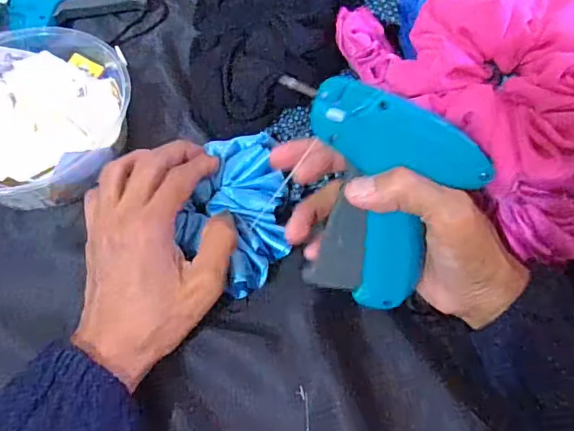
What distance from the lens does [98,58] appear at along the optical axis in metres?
0.39

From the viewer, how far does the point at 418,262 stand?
0.964ft

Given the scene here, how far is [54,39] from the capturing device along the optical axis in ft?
1.25

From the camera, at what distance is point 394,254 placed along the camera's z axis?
0.29 metres

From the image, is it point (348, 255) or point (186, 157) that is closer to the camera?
point (348, 255)

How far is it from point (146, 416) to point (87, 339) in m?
0.06

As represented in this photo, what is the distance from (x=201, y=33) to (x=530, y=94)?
0.27 metres

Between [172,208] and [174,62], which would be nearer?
[172,208]

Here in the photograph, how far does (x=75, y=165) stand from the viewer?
33.0cm

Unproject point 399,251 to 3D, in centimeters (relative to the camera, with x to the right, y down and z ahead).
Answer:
(6.4, 1.9, 29.1)

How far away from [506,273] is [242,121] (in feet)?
0.68

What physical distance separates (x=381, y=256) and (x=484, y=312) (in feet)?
0.21

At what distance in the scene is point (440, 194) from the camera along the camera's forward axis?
249mm

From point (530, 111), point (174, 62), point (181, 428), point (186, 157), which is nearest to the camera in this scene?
point (530, 111)

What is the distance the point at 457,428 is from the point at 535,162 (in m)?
0.17

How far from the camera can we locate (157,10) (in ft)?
1.53

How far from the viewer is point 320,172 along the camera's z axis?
0.29m

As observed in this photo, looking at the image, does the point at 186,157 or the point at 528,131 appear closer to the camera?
the point at 528,131

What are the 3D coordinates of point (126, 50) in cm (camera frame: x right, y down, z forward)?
(-14.7, -15.3, 44.7)

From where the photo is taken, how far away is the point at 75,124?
354 millimetres

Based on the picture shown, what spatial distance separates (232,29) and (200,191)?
136mm

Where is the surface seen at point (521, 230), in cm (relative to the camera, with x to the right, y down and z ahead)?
(14.1, 0.7, 30.6)

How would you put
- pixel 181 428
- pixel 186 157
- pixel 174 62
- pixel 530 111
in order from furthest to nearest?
pixel 174 62, pixel 186 157, pixel 181 428, pixel 530 111
